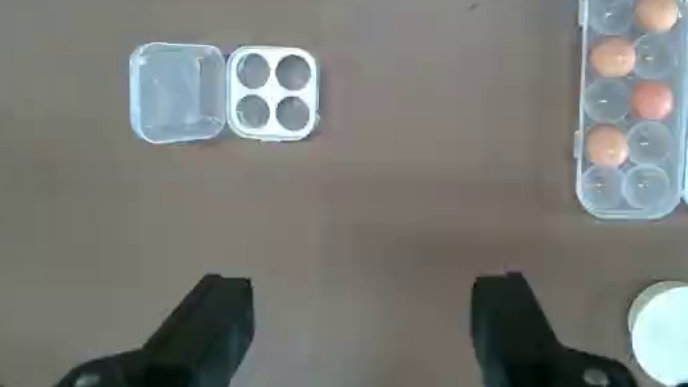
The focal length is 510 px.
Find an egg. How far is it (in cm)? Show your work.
Position in the image: (607, 150)
Endpoints: (586, 146), (627, 146)
Apparent span = 627 - 586 = 41 px
Real span ≈ 4.3 cm
Distance from the camera = focal length × real span / apparent span = 510 × 4.3 / 41 = 53.5 cm
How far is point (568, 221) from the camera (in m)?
0.60
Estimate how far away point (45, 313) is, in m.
0.66
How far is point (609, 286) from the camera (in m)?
0.60
